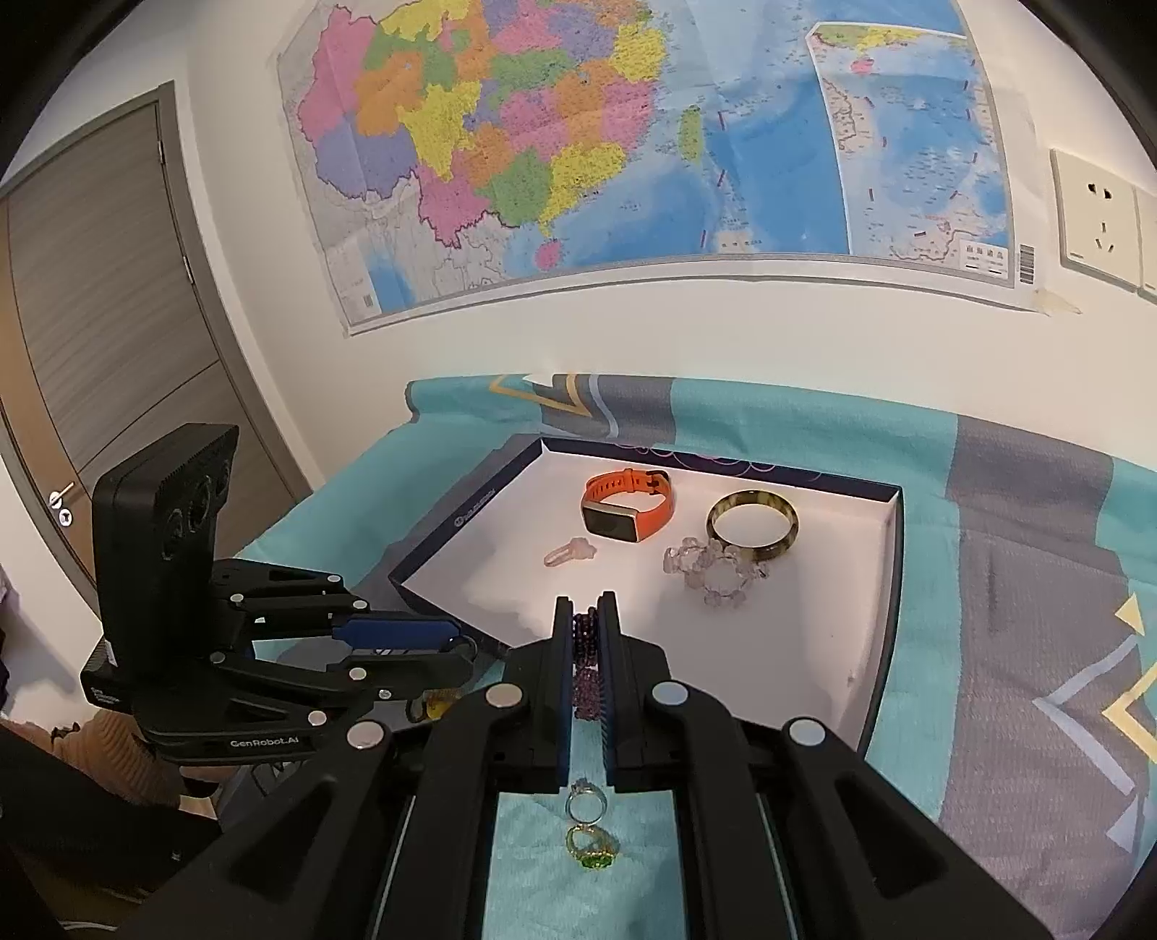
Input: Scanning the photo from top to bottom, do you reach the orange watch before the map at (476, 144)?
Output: No
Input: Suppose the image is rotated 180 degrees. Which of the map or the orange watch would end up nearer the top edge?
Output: The orange watch
